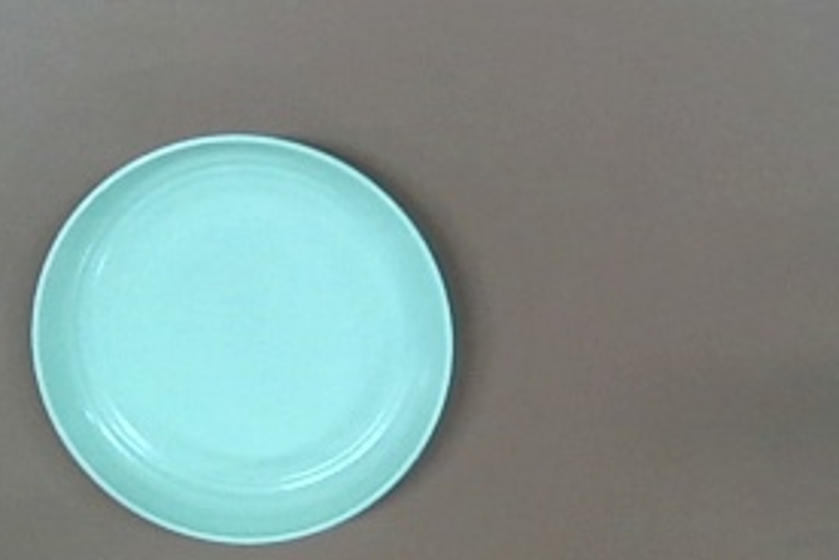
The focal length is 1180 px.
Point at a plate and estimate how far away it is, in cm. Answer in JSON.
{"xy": [241, 299], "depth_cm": 57.2}
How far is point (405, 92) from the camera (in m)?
0.560
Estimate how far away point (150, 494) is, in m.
0.579
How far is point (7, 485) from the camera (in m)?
0.595
